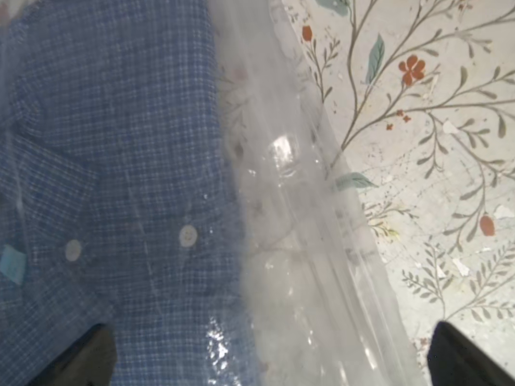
How far should the fingers shift up or down, in the wrist frame, to be in line with the blue checked garment located at (79,102)? Answer: Up by 1.8 cm.
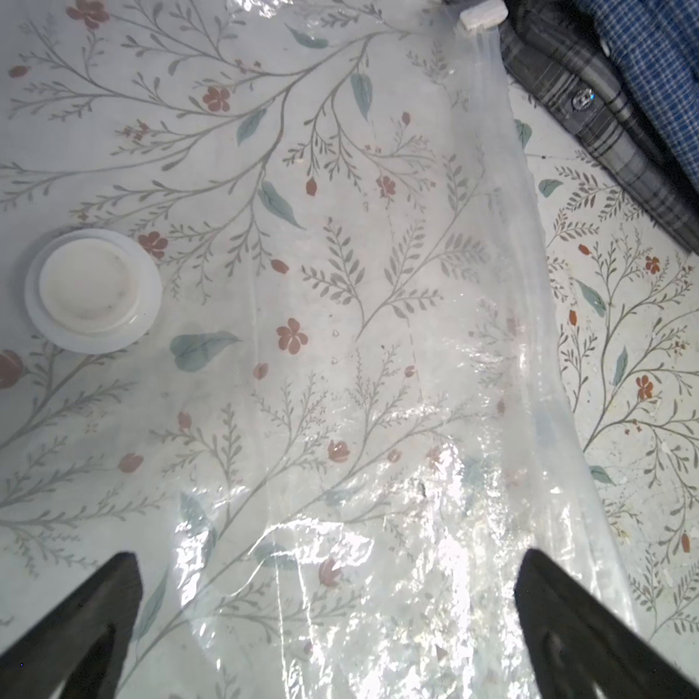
How far should the fingers shift up or down, in the wrist frame, to be in line with the blue checked garment located at (685,49)? Answer: Up by 13.3 cm.
